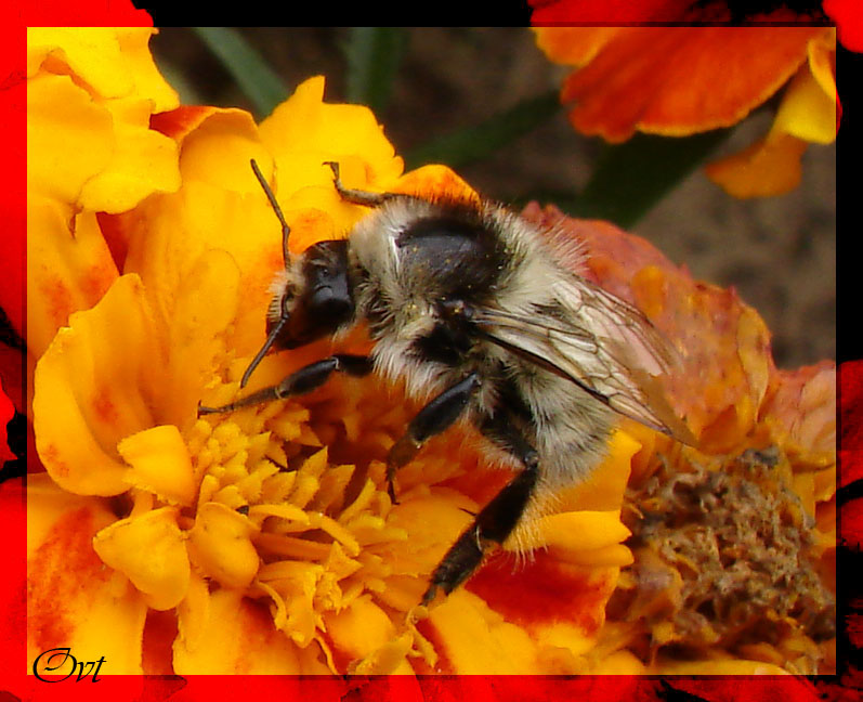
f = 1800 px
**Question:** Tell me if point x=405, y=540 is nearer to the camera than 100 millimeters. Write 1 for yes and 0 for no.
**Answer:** 1

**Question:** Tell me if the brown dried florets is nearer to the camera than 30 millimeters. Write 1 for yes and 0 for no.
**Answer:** 0

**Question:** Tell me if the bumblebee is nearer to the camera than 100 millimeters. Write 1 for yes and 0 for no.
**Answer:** 1

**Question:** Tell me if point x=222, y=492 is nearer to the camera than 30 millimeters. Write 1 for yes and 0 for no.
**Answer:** 0

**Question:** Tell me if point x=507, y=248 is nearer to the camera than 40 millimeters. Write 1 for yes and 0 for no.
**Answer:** 0

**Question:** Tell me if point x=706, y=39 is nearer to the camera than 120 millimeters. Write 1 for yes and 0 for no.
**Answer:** 1

